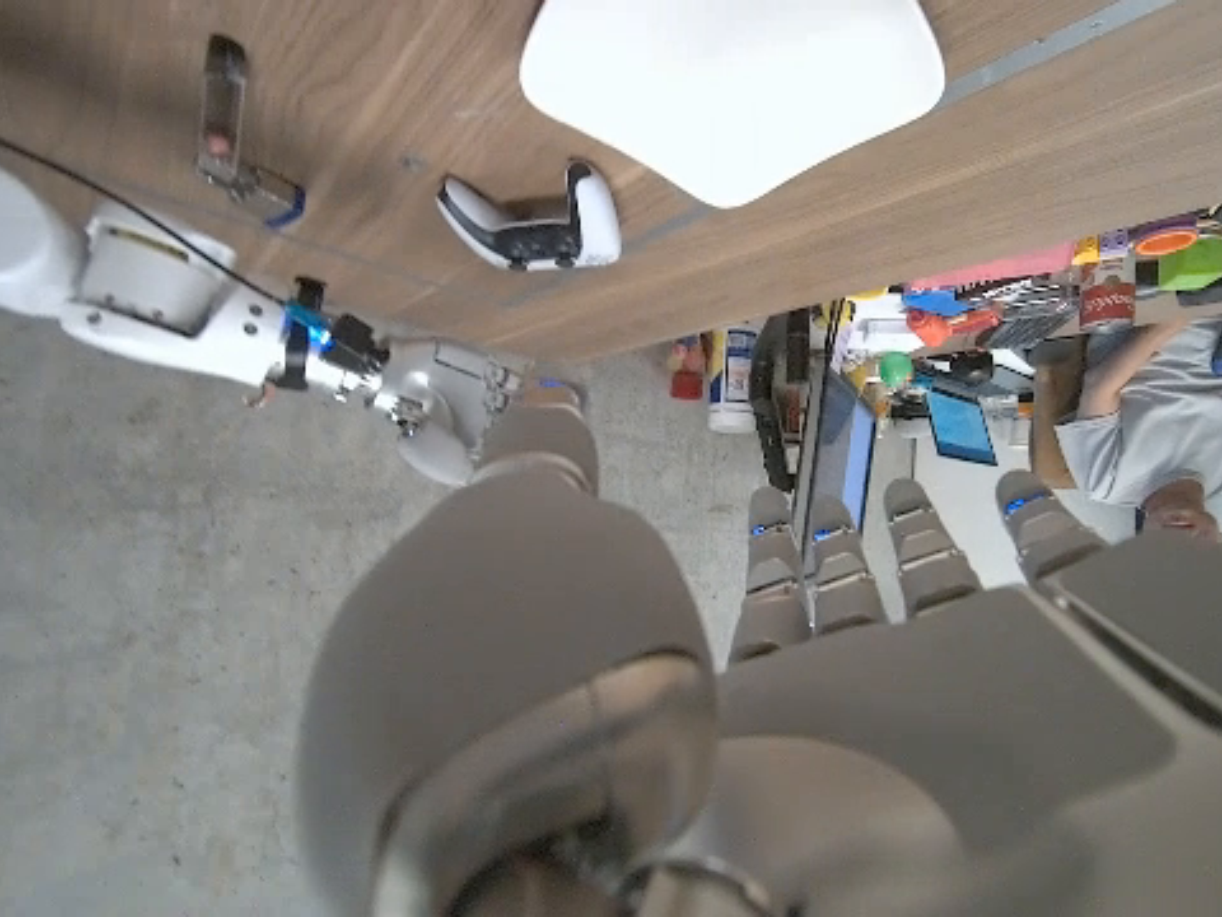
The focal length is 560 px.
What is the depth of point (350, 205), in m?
0.558
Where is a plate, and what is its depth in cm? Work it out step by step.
Location: (729, 92)
Edge pixels: (530, 104), (938, 104)
Size in pixels = 938 - 530 = 408 px
Real size ≈ 25.3 cm
Distance from the camera = focal length × real size / size in pixels = 560 × 25.3 / 408 = 34.7 cm
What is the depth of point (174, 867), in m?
0.770
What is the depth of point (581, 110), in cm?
37.6
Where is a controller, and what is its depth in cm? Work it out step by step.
Location: (530, 222)
Edge pixels: (455, 230), (616, 210)
Size in pixels = √((616 - 455)² + (230 - 210)²) = 162 px
Real size ≈ 15.1 cm
Distance from the camera = focal length × real size / size in pixels = 560 × 15.1 / 162 = 52.2 cm
